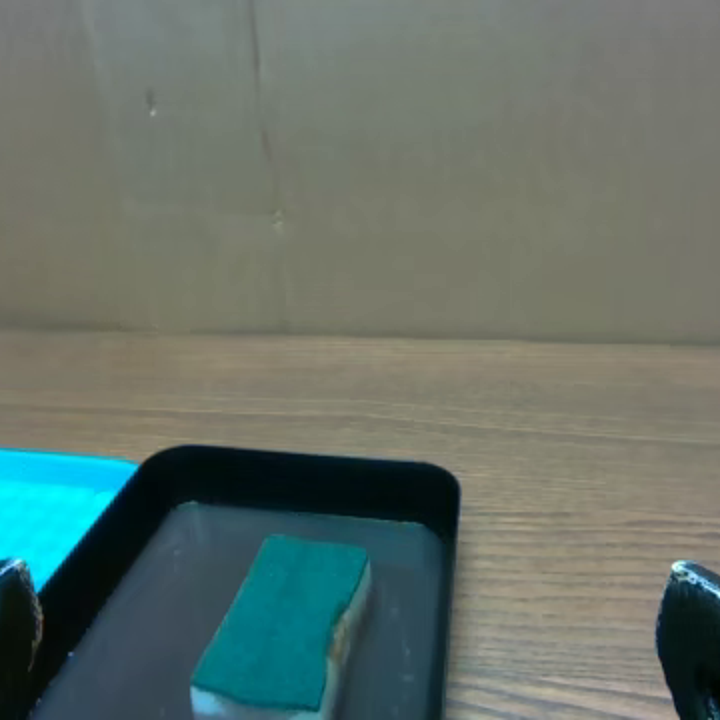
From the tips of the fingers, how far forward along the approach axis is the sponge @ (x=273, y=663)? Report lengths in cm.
12
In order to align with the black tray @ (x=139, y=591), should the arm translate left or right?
left
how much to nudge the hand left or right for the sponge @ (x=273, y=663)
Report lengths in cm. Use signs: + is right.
-3
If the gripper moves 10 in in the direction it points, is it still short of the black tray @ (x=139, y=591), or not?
no
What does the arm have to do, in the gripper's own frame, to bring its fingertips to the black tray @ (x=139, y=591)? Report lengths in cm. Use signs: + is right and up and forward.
[-11, -19, 19]
